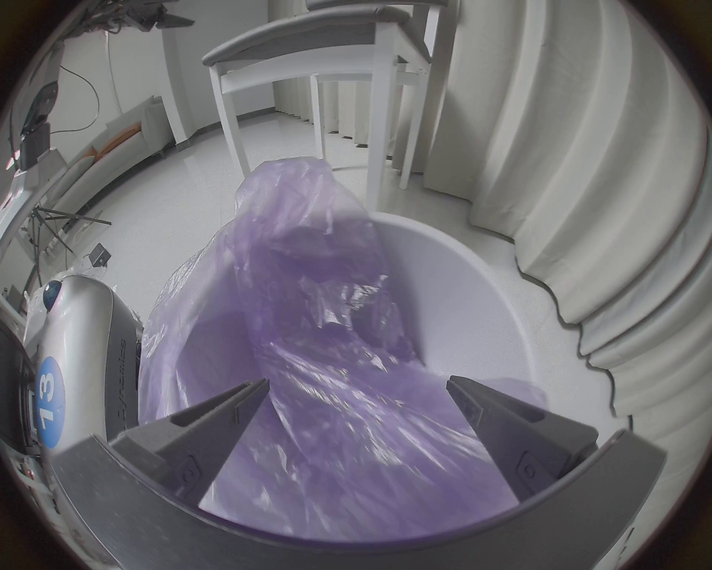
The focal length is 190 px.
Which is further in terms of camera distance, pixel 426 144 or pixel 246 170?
pixel 426 144

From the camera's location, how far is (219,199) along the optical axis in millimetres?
613

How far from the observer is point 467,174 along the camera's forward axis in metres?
0.529

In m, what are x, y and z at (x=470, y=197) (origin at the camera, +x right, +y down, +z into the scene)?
(0.408, -0.314, 0.583)

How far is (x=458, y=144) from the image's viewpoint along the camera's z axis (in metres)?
0.465

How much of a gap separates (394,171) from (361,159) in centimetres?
19.0

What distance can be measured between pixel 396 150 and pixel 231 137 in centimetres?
55.7

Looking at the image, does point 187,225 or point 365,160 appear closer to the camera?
point 187,225

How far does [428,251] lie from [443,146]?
579 mm

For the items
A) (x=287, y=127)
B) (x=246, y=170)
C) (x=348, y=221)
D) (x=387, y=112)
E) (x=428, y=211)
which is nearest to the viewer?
(x=348, y=221)

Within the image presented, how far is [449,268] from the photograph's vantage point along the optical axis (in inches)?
5.46

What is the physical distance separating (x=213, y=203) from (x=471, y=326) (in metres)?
0.869

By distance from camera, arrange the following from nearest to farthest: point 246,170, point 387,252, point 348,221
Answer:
1. point 348,221
2. point 387,252
3. point 246,170

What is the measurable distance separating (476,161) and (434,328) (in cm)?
61.5

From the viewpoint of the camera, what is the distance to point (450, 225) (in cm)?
53.2

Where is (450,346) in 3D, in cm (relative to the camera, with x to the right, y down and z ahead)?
(8.6, 5.5, 15.9)

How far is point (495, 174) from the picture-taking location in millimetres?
385

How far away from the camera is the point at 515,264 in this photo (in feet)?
1.487

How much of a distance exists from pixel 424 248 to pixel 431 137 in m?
0.623

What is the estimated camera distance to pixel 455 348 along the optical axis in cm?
15.2

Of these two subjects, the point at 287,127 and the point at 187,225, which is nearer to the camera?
the point at 187,225

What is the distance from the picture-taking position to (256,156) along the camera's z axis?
0.869 m

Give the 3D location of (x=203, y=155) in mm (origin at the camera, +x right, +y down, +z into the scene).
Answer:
(-1152, -980, 1025)
